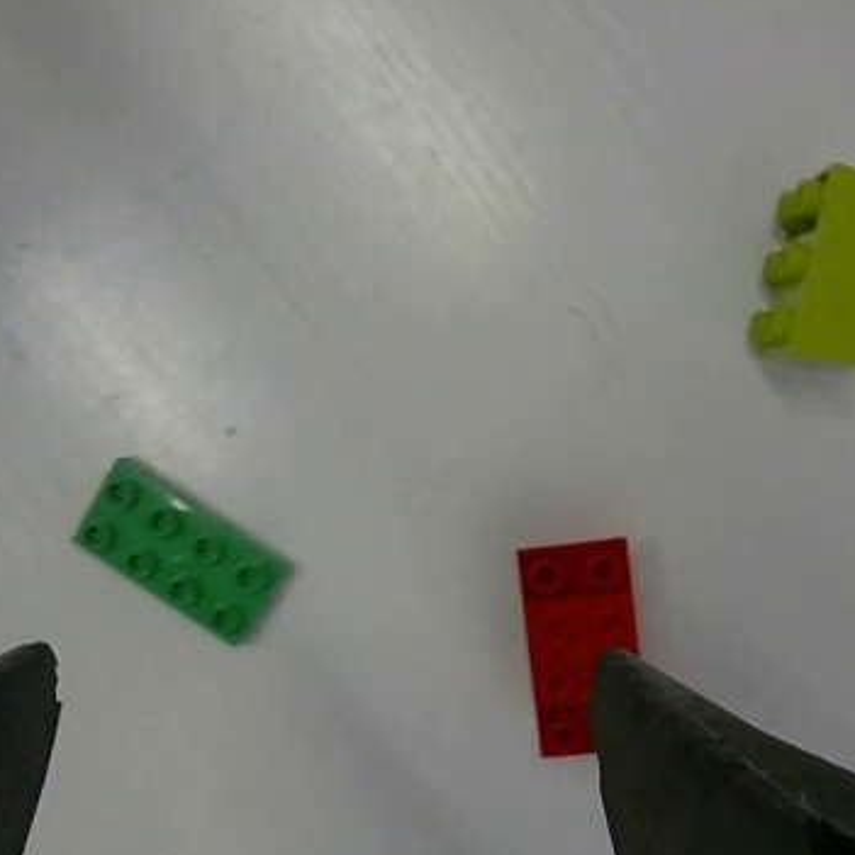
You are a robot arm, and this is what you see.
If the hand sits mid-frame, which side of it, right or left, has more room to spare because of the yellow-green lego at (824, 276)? left
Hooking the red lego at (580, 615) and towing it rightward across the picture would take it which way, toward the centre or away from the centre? away from the centre
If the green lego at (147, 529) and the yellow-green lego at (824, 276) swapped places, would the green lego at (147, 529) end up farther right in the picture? yes
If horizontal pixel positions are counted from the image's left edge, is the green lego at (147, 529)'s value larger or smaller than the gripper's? smaller
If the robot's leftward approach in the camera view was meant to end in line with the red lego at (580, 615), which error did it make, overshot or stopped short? overshot
